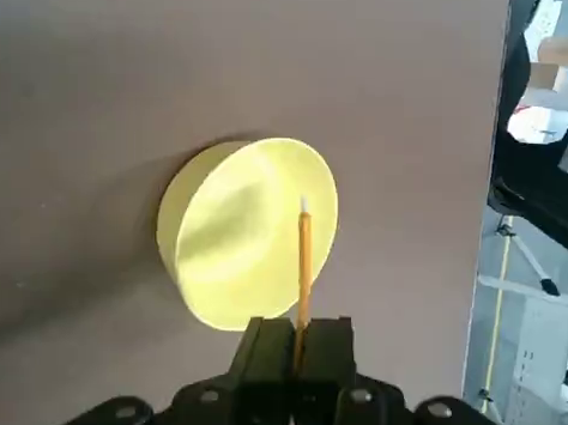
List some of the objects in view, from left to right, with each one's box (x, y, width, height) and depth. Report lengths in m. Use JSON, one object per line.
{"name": "yellow bowl", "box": [157, 138, 181, 192], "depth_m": 0.305}
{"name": "cardboard box", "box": [528, 62, 38, 29], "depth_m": 1.794}

